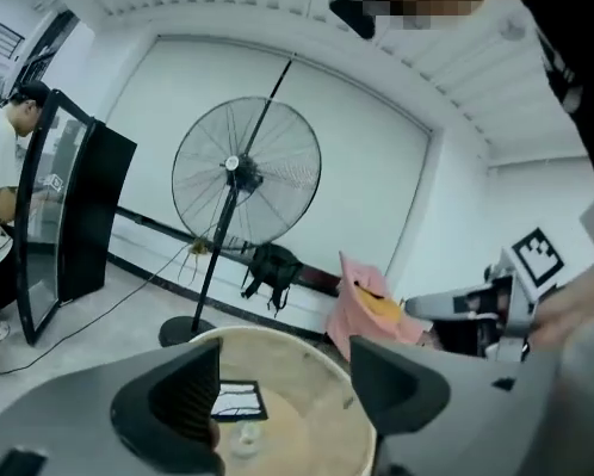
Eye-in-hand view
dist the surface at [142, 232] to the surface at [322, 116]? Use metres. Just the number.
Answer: 2.1
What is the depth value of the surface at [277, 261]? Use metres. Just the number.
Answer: 1.5
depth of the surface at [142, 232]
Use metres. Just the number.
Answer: 1.3
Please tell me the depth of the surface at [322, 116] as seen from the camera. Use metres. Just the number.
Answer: 1.7
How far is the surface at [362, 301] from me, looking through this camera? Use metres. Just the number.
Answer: 1.2
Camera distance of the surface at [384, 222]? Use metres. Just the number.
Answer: 1.9
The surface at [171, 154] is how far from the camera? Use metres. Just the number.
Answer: 1.5
